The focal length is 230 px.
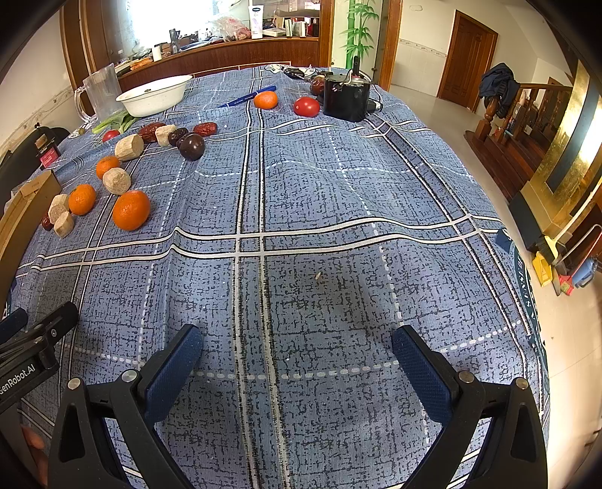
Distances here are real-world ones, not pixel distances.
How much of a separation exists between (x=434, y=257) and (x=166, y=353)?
149mm

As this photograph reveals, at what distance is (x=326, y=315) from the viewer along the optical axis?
0.118 m

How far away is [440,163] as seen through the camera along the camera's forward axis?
0.184 metres

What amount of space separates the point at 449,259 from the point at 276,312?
4.45 inches

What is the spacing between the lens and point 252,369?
103 millimetres

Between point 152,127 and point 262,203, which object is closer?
point 262,203

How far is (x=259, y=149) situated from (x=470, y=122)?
4047mm

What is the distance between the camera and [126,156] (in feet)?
0.669

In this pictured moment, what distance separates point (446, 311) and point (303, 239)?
96 mm

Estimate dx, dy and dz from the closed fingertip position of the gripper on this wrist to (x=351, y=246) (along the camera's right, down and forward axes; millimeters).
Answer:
(32, -44, 9)

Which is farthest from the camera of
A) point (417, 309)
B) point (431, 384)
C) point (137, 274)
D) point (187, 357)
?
point (137, 274)

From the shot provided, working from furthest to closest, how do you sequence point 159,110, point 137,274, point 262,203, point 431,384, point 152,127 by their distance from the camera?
1. point 159,110
2. point 152,127
3. point 262,203
4. point 137,274
5. point 431,384

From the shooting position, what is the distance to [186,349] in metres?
0.089

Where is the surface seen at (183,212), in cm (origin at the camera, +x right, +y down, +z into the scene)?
(-8.7, -3.6, 15.8)

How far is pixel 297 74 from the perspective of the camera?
37.3 cm

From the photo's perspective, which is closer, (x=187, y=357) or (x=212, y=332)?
(x=187, y=357)

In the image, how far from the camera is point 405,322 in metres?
0.111

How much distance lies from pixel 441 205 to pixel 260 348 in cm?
16.6

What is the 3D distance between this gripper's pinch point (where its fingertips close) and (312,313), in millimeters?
15

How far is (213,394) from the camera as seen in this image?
9.5 cm

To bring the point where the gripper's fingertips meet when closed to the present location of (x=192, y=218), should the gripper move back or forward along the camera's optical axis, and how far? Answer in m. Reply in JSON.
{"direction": "forward", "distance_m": 0.026}

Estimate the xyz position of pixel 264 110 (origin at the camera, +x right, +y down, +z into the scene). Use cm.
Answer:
(-4.1, -18.4, 24.1)

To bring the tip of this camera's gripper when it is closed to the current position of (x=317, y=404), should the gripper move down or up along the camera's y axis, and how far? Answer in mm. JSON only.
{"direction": "down", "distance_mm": 32}

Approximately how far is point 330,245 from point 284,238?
30 millimetres

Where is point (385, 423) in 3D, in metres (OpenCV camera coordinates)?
(0.042, 0.079, 0.085)

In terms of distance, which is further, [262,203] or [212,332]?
[262,203]

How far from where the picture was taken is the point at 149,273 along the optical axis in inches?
5.18
